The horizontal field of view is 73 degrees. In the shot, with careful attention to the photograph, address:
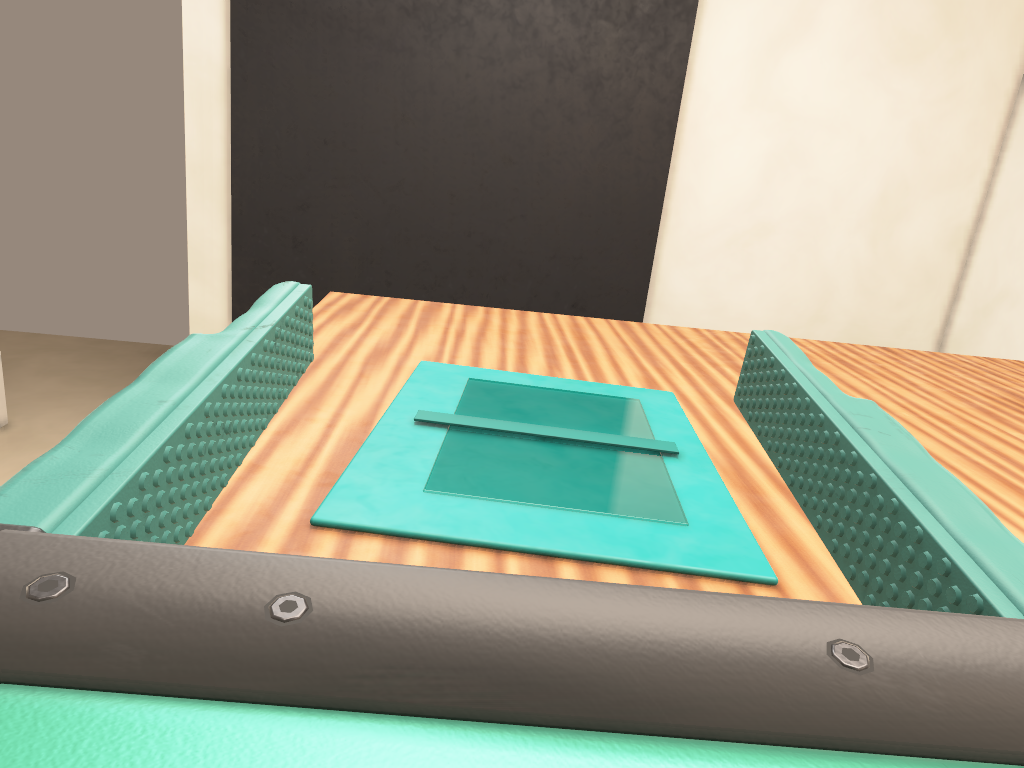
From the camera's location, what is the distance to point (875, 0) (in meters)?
2.154

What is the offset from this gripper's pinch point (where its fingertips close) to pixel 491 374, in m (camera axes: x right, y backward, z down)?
(-0.035, -0.794, -0.002)

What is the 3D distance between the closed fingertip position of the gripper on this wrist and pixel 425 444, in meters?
0.534

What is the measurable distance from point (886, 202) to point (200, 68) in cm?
224.9

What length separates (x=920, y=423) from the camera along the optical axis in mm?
1043

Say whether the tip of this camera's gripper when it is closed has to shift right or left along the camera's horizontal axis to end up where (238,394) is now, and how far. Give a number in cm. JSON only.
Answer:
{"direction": "left", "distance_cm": 6.4}

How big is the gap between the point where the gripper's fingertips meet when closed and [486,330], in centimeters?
110.0

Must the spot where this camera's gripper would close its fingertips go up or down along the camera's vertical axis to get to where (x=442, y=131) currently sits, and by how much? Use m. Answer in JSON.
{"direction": "up", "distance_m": 0.771}

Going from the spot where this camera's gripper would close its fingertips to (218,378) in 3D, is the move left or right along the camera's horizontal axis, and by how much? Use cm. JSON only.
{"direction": "left", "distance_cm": 6.5}

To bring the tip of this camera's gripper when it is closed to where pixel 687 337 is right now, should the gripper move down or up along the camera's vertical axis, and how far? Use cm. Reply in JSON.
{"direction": "up", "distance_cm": 8.6}

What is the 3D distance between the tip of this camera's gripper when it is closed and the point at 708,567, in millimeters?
411

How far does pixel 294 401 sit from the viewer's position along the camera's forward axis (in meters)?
0.828

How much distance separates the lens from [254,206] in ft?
7.139

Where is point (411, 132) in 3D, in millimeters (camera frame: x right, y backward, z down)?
(-311, -2141, -778)

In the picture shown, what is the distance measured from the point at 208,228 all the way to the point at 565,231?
45.32 inches

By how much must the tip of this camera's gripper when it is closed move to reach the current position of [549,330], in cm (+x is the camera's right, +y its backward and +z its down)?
(6.9, -115.9, -9.4)

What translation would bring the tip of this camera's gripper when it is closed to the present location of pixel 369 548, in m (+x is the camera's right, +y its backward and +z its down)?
(-0.116, -0.331, 0.140)

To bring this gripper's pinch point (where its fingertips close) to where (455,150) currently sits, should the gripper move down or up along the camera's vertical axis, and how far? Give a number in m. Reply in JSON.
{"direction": "up", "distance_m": 0.719}

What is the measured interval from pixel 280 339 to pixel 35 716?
127 millimetres

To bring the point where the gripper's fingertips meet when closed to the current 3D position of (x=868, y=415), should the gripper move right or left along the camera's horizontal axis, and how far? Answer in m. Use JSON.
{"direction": "right", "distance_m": 0.074}
